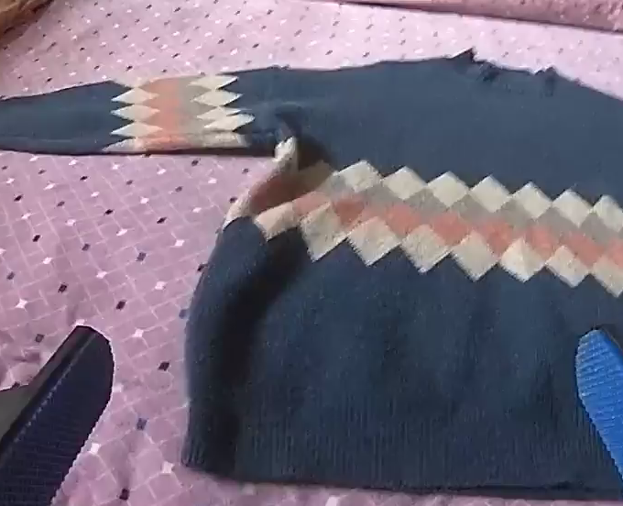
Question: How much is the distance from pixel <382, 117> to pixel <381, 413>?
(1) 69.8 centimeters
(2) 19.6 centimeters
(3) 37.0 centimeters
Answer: 3

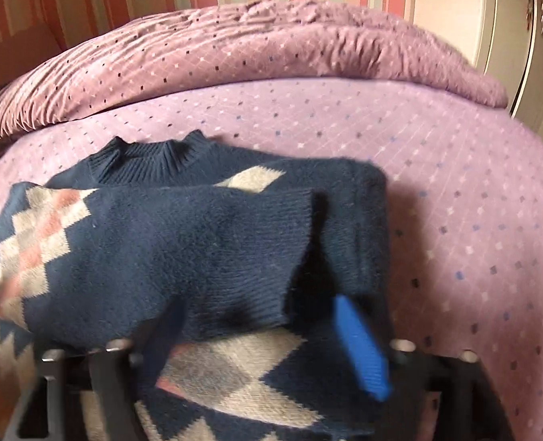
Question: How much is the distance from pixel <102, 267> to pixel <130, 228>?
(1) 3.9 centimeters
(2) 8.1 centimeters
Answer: 1

